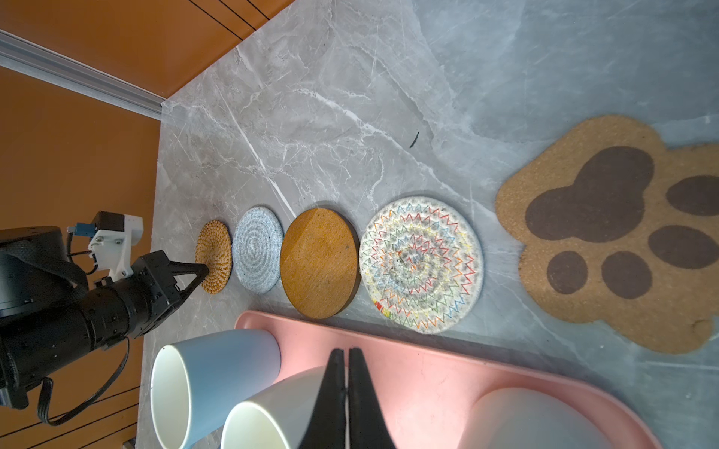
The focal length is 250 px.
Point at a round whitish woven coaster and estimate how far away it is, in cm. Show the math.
Pixel: (420, 250)
Endpoints: (362, 236), (480, 290)
Size in pixels = sqrt((480 - 362)^2 + (290 - 236)^2) = 130 px
Actual size ≈ 10.5 cm
Depth = focal length * actual size / size in pixels = 250 * 10.5 / 130 = 20.2 cm
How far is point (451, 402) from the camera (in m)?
0.190
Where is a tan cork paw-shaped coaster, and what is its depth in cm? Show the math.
Pixel: (610, 206)
Endpoints: (607, 116), (607, 322)
Size in pixels = 322 - 116 = 206 px
Actual size ≈ 11.6 cm
Depth = focal length * actual size / size in pixels = 250 * 11.6 / 206 = 14.1 cm
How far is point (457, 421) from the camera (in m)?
0.187
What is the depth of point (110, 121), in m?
0.566
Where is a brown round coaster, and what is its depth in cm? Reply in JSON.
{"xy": [318, 254], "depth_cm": 26.7}
